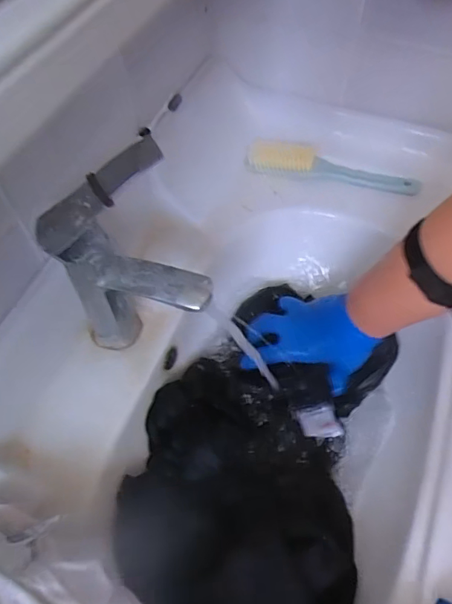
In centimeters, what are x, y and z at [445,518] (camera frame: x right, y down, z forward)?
(20.3, 20.0, 43.8)

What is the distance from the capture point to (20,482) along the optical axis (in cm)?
43.7

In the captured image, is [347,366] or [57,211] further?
[347,366]

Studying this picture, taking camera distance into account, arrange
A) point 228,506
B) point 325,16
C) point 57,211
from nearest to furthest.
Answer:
point 57,211, point 228,506, point 325,16

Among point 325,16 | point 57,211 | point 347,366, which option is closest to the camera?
point 57,211

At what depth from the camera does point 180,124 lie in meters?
0.64

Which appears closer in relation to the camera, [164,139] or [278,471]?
[278,471]

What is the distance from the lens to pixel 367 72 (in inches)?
25.79

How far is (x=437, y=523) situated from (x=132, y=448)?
30.9 cm

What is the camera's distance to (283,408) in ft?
1.86

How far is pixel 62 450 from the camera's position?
0.48 meters

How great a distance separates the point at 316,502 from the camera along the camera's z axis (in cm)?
51.9

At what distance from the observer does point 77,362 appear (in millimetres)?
510

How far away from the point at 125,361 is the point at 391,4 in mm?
542

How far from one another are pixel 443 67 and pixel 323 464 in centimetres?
51.7

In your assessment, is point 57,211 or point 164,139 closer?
point 57,211

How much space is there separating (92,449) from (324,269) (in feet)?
1.25

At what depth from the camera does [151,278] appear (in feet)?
1.36

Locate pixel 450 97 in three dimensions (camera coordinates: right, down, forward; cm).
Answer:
(29.5, -26.9, 62.1)

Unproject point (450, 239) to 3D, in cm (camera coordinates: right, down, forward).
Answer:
(18.1, -5.0, 38.2)

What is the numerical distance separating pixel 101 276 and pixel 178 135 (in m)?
0.30

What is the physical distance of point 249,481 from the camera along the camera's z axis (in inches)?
20.58

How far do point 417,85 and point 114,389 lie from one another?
552 mm
